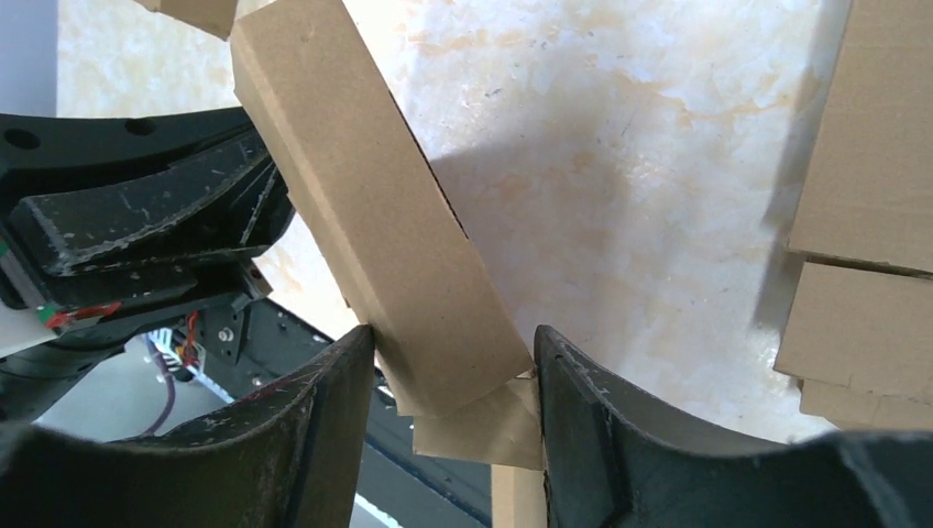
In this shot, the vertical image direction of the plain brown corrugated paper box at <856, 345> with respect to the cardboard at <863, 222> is down.
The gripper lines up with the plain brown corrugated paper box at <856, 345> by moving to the right.
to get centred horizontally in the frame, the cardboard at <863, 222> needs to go left.
